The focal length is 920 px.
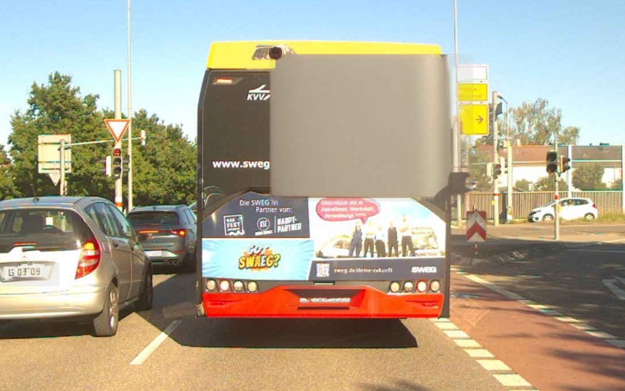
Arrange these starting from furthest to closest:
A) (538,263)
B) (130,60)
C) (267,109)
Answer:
1. (130,60)
2. (538,263)
3. (267,109)

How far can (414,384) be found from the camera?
7.84 metres

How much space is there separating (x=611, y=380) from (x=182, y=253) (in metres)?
12.5

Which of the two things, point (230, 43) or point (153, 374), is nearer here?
point (153, 374)

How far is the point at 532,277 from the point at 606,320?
6728 mm

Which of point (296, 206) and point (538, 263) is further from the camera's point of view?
point (538, 263)

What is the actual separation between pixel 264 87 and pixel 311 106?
513 mm

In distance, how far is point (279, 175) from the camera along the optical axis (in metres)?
9.05

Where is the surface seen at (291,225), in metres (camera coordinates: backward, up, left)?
(-9.03, -0.27, 0.21)

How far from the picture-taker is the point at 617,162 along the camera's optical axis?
65.2 metres

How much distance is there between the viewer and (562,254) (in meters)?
25.6

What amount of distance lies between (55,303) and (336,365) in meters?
3.44

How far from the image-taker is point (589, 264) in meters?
22.5

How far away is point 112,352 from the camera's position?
377 inches

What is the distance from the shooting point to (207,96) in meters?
8.99

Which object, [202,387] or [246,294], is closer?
[202,387]

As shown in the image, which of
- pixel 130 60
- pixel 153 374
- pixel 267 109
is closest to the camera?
pixel 153 374

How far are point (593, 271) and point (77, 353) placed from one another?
13.6 metres

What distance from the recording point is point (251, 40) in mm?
9154

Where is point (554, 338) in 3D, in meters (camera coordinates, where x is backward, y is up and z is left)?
(-10.48, -1.56, -2.76)

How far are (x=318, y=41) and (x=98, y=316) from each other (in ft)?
13.2

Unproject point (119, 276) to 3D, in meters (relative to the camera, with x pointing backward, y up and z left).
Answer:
(-11.07, -0.93, 2.31)

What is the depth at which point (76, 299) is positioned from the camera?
10.3m
